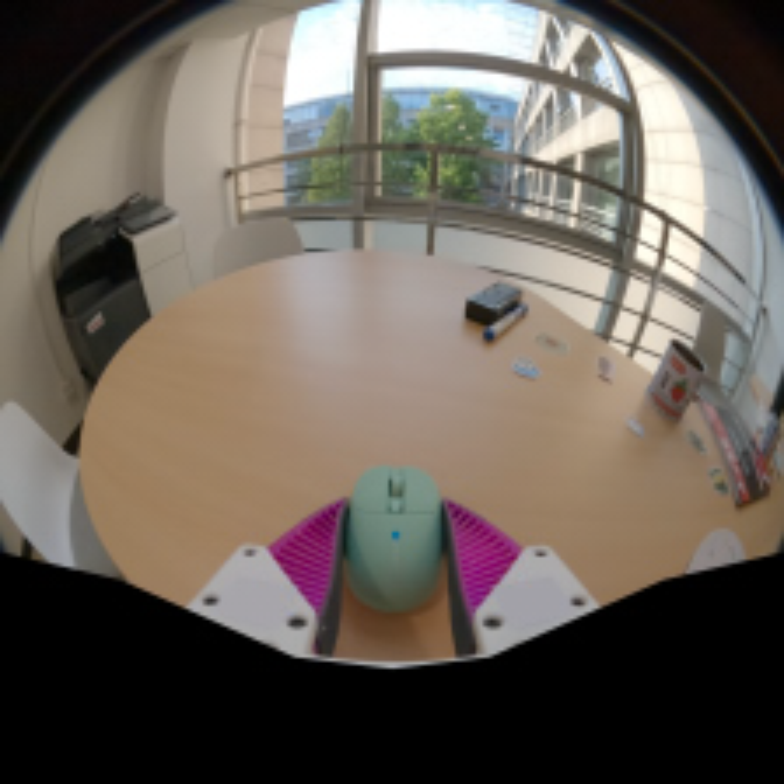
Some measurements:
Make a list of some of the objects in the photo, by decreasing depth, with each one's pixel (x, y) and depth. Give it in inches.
1. white chair: [250, 243], 38.3 in
2. blue marker pen: [516, 316], 16.9 in
3. black box: [495, 302], 16.1 in
4. small sticker: [547, 341], 15.7 in
5. small sticker: [607, 365], 14.1 in
6. small sticker: [523, 365], 13.6 in

